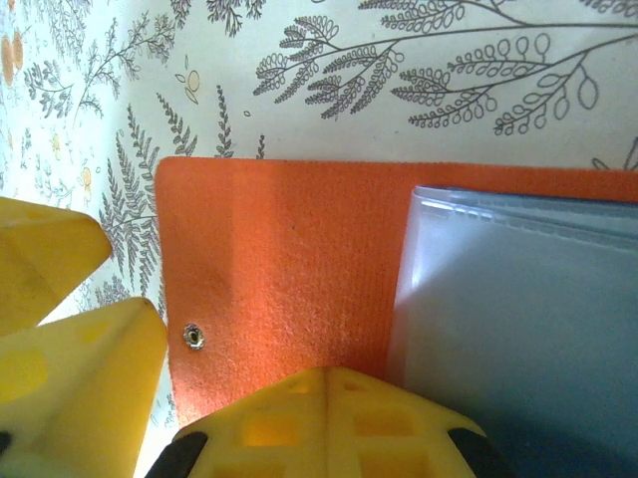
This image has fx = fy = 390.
the spot at pixel x=493, y=56 or the spot at pixel x=255, y=44 farther away: The spot at pixel x=255, y=44
real distance the spot at pixel x=529, y=205 to the spot at pixel x=255, y=44: 91 millimeters
which nearer the spot at pixel x=445, y=337 vs the spot at pixel x=37, y=277: The spot at pixel x=445, y=337
closer to viewer the spot at pixel x=529, y=205 vs the spot at pixel x=403, y=382: The spot at pixel x=529, y=205
distance from camera to the spot at pixel x=410, y=308: 81 millimeters
